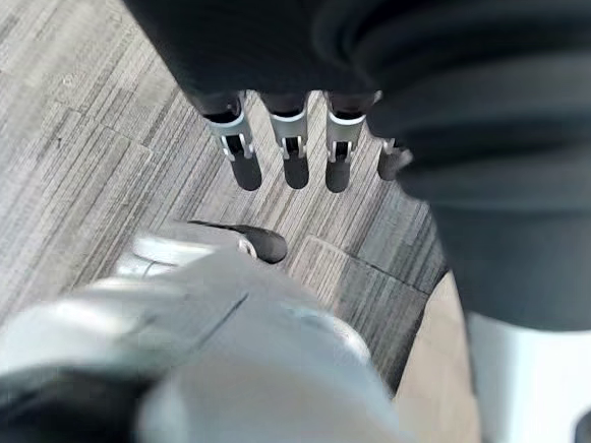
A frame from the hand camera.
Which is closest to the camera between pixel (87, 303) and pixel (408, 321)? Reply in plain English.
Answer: Depth-wise, of pixel (87, 303) and pixel (408, 321), the nearer is pixel (87, 303).
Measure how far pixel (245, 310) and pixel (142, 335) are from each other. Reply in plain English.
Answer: The Euclidean distance from pixel (245, 310) to pixel (142, 335) measures 4.6 centimetres.
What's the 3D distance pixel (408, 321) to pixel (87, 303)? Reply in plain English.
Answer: distance from pixel (408, 321) to pixel (87, 303) is roughly 55.9 centimetres
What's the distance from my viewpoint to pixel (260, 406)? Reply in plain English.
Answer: The distance between the lens and pixel (260, 406) is 8.9 centimetres.
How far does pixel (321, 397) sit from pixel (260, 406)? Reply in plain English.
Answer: Pixel (260, 406) and pixel (321, 397) sit about 2.3 centimetres from each other.
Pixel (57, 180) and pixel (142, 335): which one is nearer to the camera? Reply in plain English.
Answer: Of pixel (57, 180) and pixel (142, 335), the lower depth value goes to pixel (142, 335).
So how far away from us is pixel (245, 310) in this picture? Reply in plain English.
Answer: The camera sees pixel (245, 310) at a depth of 14.3 centimetres.
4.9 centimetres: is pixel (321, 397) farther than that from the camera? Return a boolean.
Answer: true
